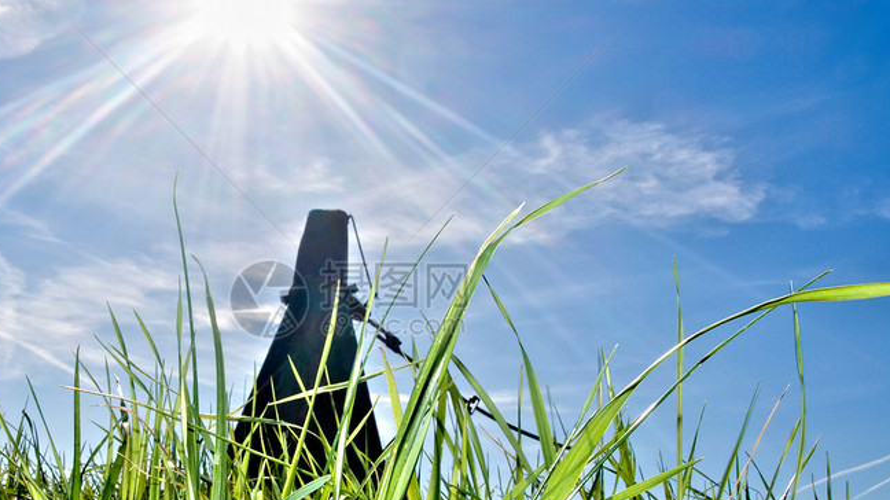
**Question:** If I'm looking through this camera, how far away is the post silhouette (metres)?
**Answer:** Around 3.80 metres.

